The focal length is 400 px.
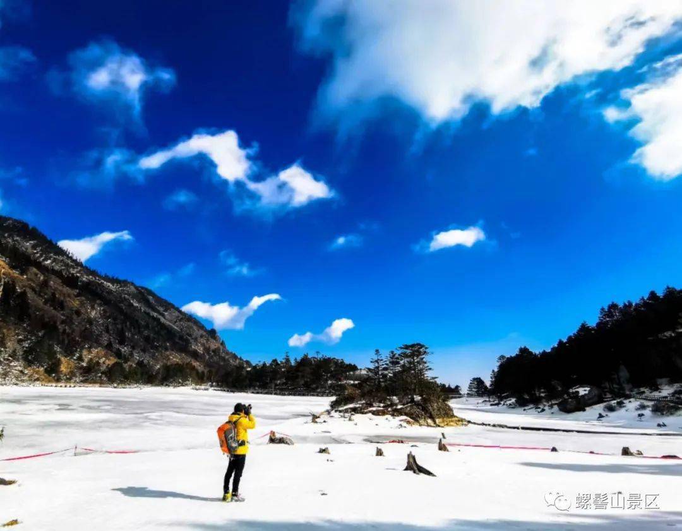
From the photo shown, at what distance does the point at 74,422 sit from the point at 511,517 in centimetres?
2633

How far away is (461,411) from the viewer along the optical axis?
66.7m

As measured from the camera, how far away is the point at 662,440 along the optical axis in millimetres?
26031

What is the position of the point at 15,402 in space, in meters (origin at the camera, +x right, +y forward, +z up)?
(-30.08, 36.75, -12.66)

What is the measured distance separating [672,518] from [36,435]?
24.6m

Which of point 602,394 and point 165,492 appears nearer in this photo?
point 165,492

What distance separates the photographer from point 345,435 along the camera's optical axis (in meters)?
23.6

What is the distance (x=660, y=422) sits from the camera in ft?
128

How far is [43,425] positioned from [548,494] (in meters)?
25.7

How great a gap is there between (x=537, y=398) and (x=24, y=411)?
80094 millimetres

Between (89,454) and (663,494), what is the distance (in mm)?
17697

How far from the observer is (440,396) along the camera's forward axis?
38344 mm

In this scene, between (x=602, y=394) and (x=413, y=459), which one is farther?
(x=602, y=394)

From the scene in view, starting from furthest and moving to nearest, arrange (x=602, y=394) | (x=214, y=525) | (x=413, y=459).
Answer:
(x=602, y=394) > (x=413, y=459) > (x=214, y=525)

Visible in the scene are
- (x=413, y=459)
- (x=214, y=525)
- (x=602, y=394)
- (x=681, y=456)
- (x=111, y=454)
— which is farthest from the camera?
(x=602, y=394)

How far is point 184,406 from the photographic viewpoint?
42.0m

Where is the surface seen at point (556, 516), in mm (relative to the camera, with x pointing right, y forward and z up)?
(3964, 7332, -4633)

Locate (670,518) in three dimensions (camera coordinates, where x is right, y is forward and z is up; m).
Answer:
(5.97, 7.19, -4.58)

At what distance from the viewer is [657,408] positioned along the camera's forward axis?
4219 cm

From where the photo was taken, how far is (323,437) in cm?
2289

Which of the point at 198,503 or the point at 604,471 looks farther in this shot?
the point at 604,471

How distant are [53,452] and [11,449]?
1906mm

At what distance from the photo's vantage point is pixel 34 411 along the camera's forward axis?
29.4m
